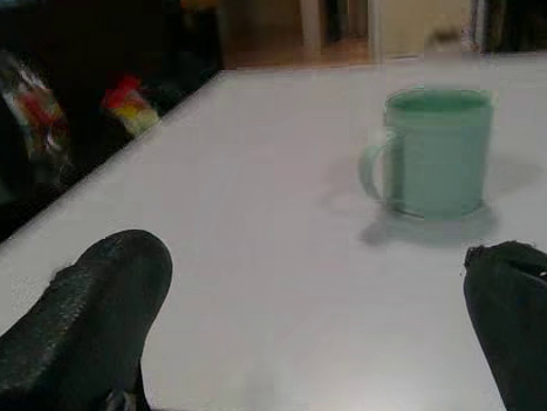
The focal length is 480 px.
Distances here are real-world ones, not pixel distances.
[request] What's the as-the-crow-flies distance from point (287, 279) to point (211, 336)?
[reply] 68 mm
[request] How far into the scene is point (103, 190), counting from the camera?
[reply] 487 mm
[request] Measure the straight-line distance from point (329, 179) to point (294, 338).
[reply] 195 mm
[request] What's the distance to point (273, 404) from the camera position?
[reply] 246 mm
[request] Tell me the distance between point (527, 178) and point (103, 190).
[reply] 399 mm
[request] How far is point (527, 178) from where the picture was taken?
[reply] 407 mm
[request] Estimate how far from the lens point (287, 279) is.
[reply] 329 mm
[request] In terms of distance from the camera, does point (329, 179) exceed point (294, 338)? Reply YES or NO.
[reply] YES
